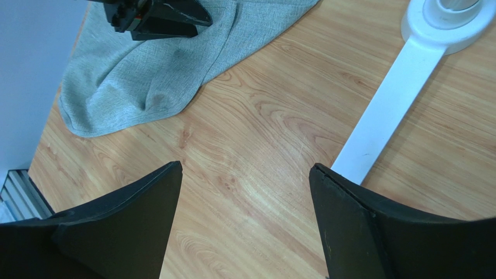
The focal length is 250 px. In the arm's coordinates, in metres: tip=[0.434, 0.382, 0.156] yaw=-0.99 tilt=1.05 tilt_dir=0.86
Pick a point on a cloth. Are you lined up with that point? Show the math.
Cloth: at (133, 80)
Spot straight below the gripper: (298, 165)
Gap right in the picture ≈ -0.234 m
Gap up in the picture ≈ 0.125 m
Picture right, in the arm's axes = (cos(yaw), sin(yaw)) = (cos(-0.99), sin(-0.99)) = (0.549, -0.836)
Picture up, in the arm's axes = (-sin(yaw), cos(yaw)) = (0.836, 0.549)
Move = gap right · picture right + gap up · picture up = -0.234 · (0.549, -0.836) + 0.125 · (0.836, 0.549) = (-0.024, 0.264) m
New position = tip + move = (0.434, 0.382) + (-0.024, 0.264) = (0.410, 0.646) m
Distance to move = √((-0.024)² + 0.264²) = 0.265 m
Lined up (within 0.02 m)? 0.265 ≥ 0.02, so no
